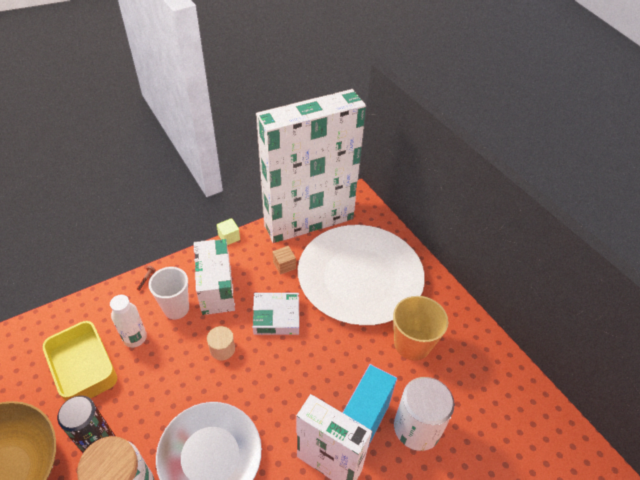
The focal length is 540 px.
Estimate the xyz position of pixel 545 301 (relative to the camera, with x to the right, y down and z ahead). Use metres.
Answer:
(0.356, 0.097, 0.890)

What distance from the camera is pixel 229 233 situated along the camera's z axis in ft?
3.63

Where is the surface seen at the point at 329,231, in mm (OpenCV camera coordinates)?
(19, -18, 1133)

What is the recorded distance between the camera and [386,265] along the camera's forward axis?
1102mm

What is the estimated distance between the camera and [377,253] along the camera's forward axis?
1121mm

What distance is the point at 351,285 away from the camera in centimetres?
106.7

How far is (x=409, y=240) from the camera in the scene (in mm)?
1153

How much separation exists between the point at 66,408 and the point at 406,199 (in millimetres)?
738

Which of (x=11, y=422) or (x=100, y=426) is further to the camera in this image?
(x=11, y=422)

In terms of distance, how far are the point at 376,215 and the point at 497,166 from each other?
364 millimetres

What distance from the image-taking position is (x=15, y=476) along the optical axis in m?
0.81

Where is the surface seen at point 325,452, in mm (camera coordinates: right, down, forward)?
(8, 298, 765)

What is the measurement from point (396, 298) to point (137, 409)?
0.51 meters

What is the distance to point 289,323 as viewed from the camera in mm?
979

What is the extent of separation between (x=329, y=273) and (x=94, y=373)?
0.47m

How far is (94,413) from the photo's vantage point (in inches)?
29.49

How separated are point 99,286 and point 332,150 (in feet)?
1.74

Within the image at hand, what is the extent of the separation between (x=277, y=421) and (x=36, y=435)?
1.269 feet

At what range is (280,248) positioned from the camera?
1.13 meters

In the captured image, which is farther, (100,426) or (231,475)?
(231,475)
